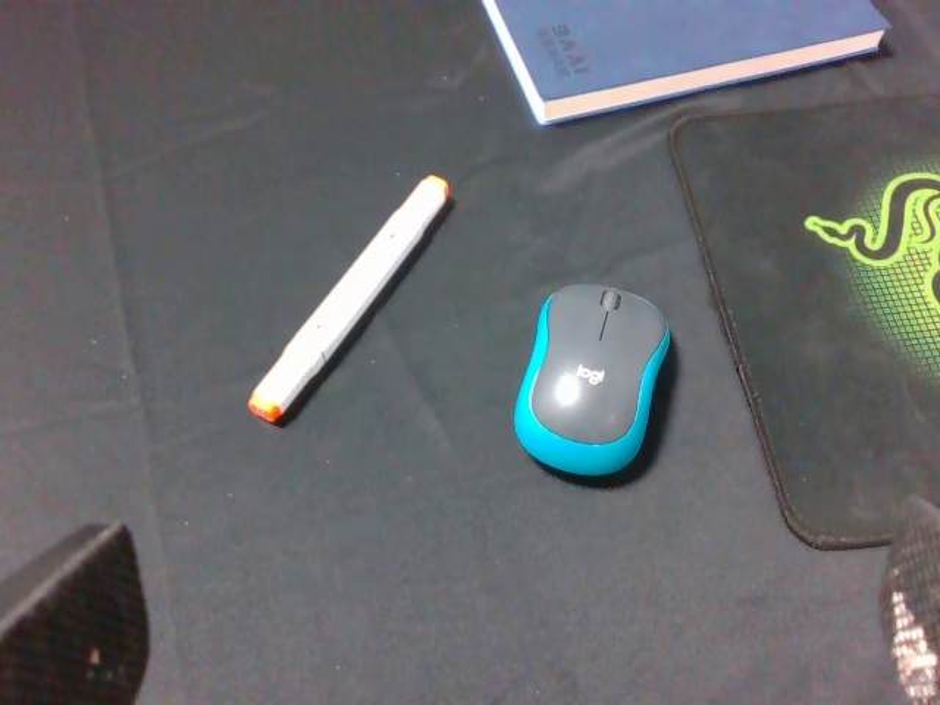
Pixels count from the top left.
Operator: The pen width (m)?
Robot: 0.019m
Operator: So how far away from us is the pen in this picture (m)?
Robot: 0.414m
